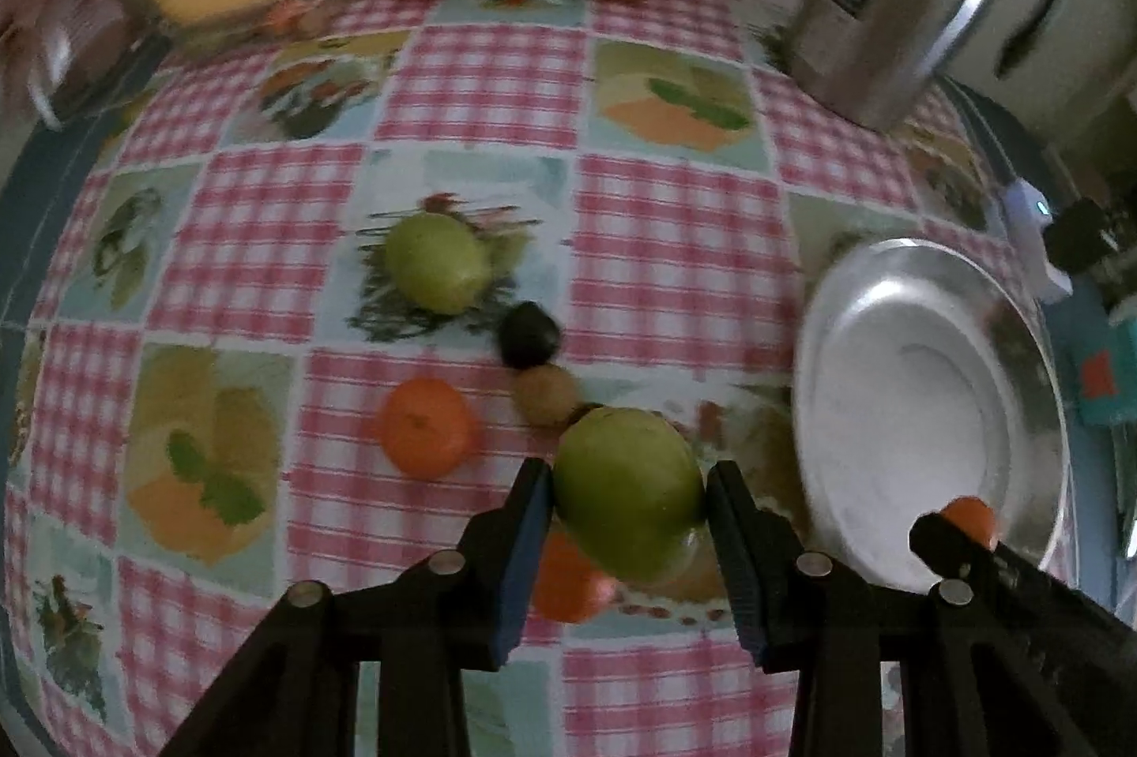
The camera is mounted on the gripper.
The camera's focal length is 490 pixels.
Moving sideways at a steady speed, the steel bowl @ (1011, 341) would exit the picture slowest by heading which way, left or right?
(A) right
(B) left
(B)

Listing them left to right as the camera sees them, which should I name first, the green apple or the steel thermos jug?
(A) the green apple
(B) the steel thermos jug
(A)

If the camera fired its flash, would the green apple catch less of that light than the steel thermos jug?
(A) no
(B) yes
(A)

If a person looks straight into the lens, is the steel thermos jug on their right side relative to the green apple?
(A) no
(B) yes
(A)

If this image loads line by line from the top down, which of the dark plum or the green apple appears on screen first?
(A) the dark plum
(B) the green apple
(A)

